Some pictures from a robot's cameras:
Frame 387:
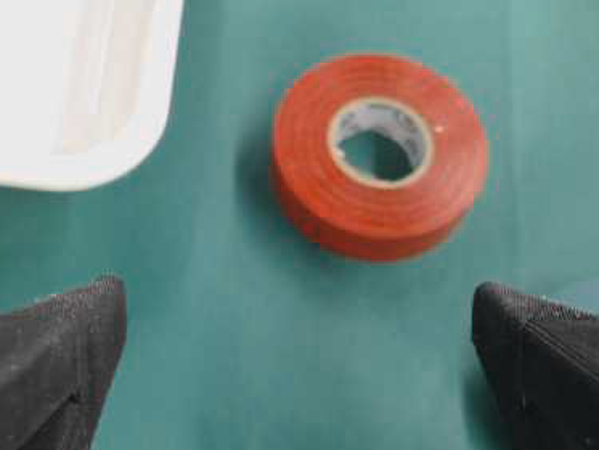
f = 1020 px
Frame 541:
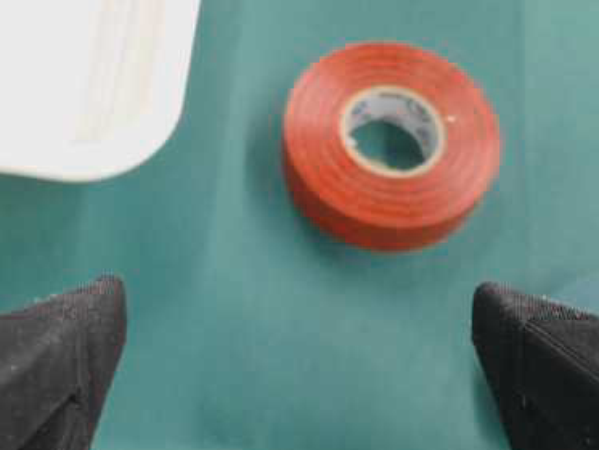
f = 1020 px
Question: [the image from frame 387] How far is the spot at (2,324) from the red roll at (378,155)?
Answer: 0.242 m.

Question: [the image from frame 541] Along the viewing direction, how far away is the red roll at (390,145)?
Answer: 0.359 m.

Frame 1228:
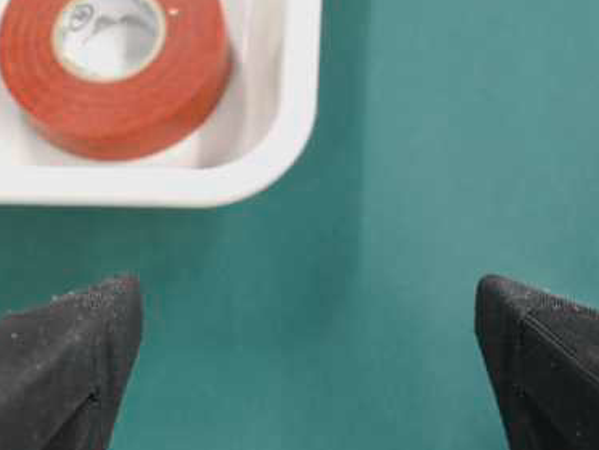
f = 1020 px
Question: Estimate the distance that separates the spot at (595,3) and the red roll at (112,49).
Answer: 0.159 m.

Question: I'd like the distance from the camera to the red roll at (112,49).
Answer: 0.340 m.

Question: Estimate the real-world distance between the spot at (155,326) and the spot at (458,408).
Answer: 0.091 m.

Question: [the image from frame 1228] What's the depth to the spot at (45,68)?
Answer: 0.315 m.

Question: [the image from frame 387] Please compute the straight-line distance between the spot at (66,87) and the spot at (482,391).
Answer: 0.174 m.

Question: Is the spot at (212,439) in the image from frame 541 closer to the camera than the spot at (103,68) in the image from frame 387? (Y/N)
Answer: Y.

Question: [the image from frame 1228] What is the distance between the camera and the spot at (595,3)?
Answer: 0.339 m.

